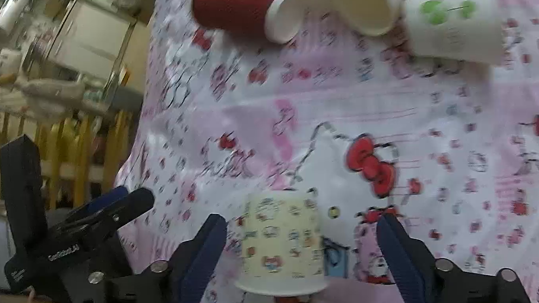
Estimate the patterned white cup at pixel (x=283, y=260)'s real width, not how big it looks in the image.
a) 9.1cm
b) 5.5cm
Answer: b) 5.5cm
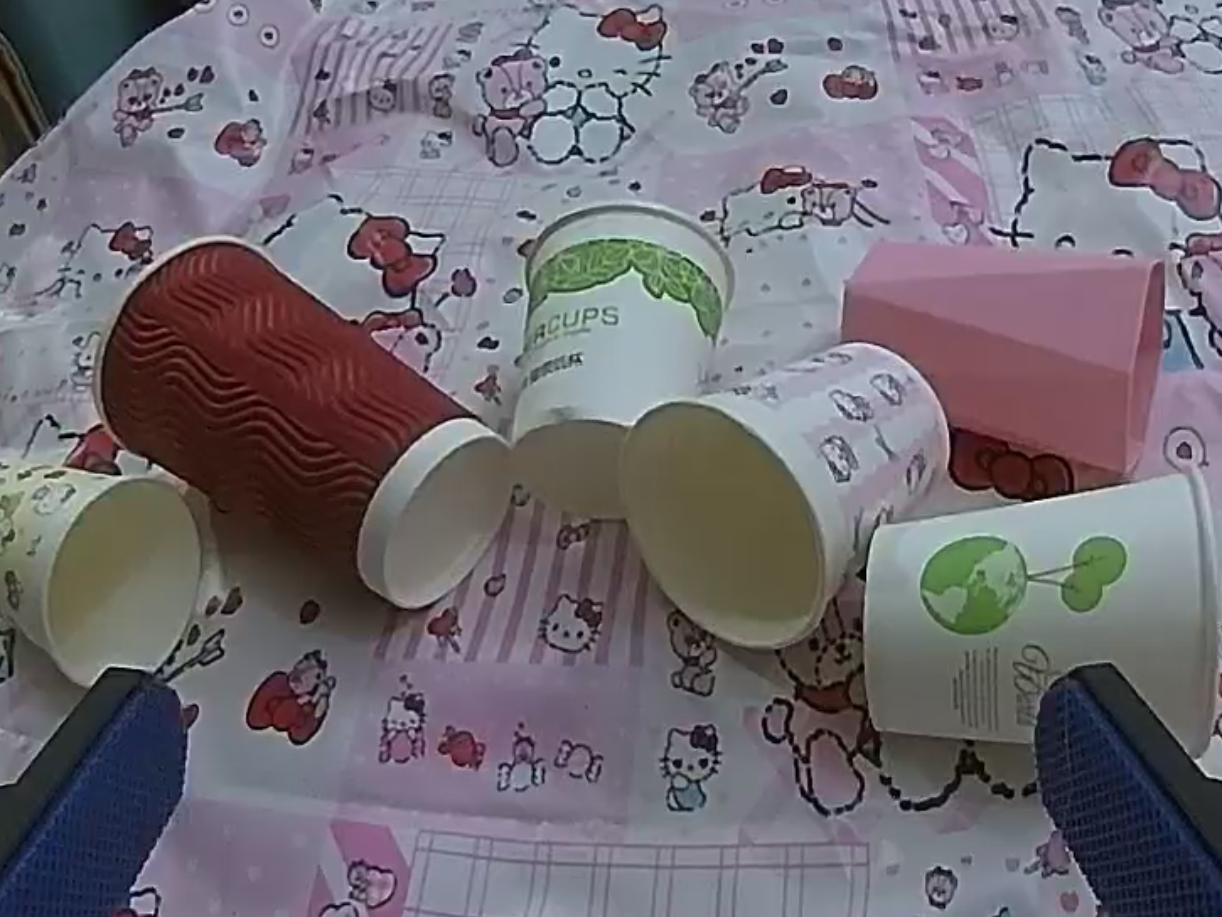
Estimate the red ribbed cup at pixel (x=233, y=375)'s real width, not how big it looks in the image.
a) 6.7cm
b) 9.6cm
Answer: a) 6.7cm
